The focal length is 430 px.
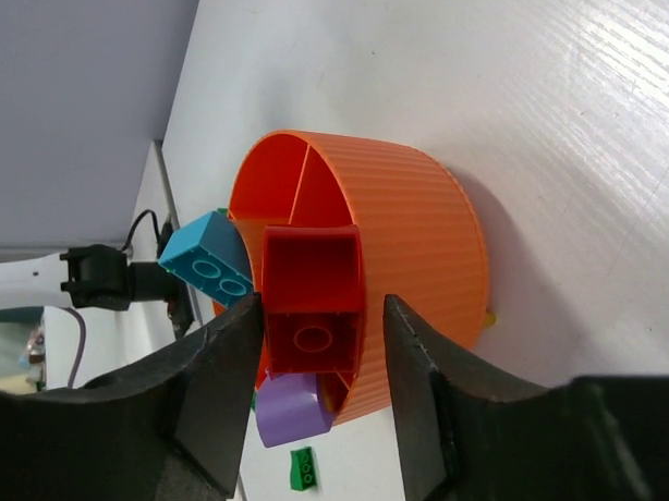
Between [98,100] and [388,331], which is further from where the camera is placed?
[98,100]

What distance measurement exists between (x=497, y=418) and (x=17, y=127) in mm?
885

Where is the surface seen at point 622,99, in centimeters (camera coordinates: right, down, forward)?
(11.7, -6.1, 17.1)

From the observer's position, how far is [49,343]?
5.700 feet

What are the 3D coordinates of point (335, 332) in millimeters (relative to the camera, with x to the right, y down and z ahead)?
(0, 29, 154)

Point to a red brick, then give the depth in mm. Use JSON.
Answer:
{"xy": [313, 295], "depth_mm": 144}

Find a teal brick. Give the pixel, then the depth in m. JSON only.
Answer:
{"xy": [210, 267], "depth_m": 0.196}

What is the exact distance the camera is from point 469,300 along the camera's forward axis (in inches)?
7.70

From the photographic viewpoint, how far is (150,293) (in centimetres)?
65.0

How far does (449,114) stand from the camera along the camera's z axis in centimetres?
24.3

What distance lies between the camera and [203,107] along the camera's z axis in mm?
597

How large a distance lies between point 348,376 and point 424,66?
0.622 ft

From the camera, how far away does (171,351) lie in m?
0.10

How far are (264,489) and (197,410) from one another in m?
0.42

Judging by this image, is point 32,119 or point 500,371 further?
point 32,119

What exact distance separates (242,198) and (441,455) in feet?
0.73

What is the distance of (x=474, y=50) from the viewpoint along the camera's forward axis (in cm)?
22.9

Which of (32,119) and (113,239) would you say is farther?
(113,239)

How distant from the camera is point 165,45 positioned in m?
0.69
